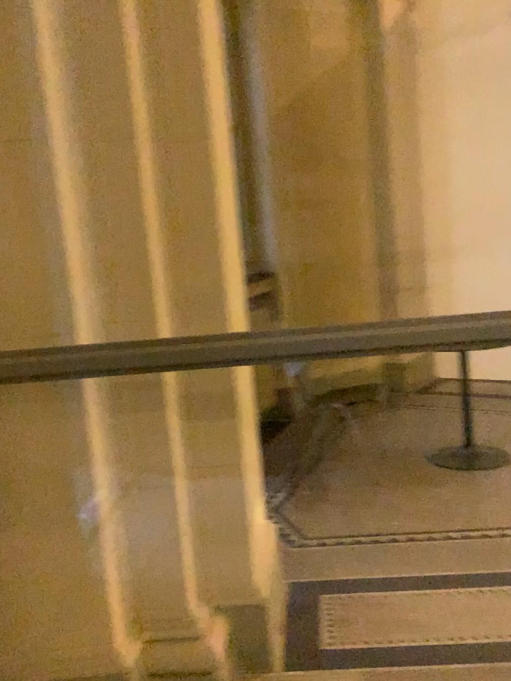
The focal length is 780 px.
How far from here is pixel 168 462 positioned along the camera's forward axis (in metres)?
2.39

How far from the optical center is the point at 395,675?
242 cm

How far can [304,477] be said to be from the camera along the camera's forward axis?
4.19 metres

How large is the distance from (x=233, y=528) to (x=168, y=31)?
1.60 metres

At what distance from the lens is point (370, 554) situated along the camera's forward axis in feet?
10.7

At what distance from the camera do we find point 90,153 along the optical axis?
2.20 metres

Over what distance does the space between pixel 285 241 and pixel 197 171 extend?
0.64 meters

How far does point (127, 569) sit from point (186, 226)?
1044mm

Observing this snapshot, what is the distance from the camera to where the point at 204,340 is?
1.84m

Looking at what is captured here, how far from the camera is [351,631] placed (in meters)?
2.70

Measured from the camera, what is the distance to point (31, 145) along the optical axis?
6.60 feet

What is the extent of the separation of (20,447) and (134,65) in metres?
1.12

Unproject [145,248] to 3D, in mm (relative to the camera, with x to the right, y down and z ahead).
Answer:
(-316, -264, 2254)

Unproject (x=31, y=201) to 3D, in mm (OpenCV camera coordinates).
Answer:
(-579, -360, 2025)

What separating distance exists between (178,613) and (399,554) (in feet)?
3.71

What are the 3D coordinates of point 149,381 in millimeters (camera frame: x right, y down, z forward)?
(-312, 121, 2306)

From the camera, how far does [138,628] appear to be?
2.37 meters

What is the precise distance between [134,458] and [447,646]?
120cm
